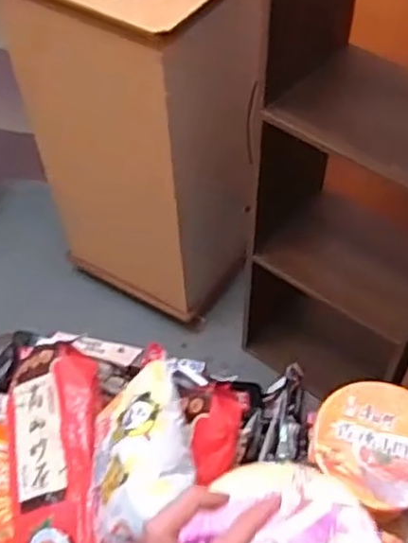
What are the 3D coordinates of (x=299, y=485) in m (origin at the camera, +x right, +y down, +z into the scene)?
(0.065, 0.144, 0.420)

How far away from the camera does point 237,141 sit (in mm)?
1309

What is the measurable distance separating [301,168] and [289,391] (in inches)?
32.97

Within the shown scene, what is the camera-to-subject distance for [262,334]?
1581mm

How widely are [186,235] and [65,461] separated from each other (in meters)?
0.82

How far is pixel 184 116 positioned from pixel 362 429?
78.1 centimetres

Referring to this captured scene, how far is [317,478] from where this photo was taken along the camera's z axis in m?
0.42

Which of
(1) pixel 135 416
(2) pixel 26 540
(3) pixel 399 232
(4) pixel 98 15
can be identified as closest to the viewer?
(1) pixel 135 416

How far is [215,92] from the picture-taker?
1.23 m

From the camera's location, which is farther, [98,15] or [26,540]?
[98,15]

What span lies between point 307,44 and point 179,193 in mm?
393

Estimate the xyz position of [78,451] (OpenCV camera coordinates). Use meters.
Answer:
(-0.122, 0.179, 0.644)

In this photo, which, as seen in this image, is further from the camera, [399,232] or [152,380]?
[399,232]

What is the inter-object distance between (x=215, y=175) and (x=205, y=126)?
116mm

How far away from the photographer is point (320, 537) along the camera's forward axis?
40.0 cm

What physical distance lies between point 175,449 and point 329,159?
1.00m

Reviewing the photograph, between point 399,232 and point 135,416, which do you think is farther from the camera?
point 399,232

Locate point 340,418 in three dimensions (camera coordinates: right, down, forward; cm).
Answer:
(13.7, 14.7, 62.2)

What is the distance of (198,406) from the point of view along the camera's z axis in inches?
25.02

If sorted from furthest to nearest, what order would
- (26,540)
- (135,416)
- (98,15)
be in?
(98,15) → (26,540) → (135,416)

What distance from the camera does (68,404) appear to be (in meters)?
0.67

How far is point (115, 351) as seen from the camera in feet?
2.50

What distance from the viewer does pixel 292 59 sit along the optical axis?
44.72 inches
